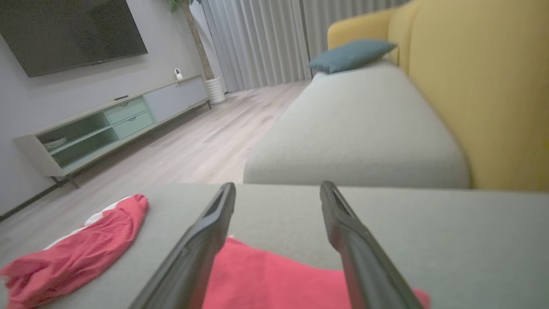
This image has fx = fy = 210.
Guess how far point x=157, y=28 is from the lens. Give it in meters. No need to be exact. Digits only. 2.66
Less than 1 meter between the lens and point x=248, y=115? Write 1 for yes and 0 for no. 0
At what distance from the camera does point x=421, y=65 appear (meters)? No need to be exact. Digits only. 0.89
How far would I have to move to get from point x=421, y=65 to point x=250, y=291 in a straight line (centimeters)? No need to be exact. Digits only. 111
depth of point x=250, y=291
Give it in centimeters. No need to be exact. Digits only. 19
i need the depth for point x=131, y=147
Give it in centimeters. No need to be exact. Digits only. 230
